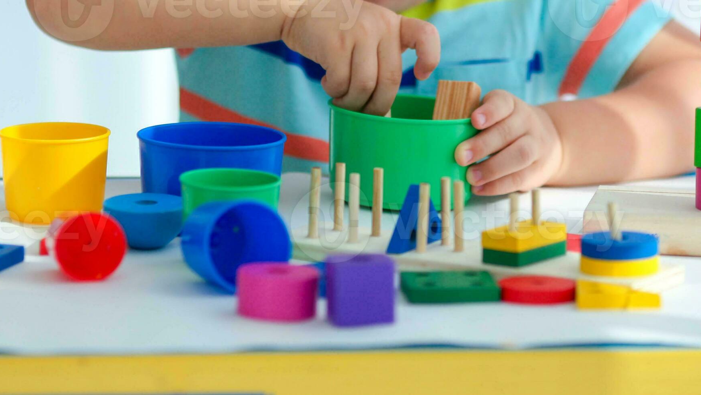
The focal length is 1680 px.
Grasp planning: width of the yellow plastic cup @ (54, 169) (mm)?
52 millimeters
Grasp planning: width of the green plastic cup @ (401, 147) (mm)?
69 millimeters
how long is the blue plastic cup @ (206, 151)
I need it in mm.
73 millimeters
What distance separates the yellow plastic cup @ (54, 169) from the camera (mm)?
823 millimeters
